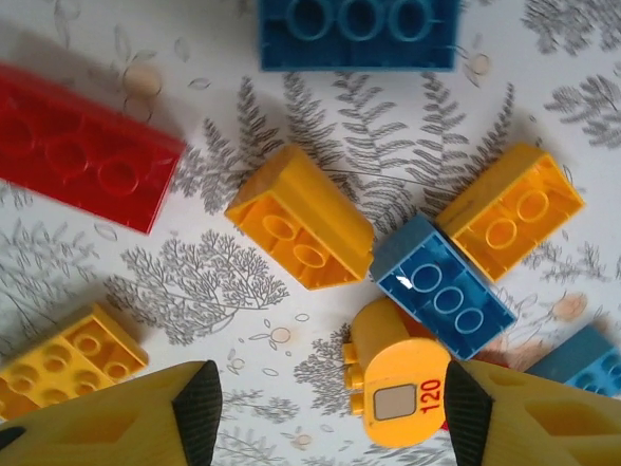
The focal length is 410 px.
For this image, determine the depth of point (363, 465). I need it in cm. 24.0 cm
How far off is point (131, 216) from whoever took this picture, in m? 0.142 m
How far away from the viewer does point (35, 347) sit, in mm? 166 mm
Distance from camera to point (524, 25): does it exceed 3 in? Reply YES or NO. YES
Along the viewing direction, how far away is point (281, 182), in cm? 13.2 cm
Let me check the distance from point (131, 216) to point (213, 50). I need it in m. 0.064 m
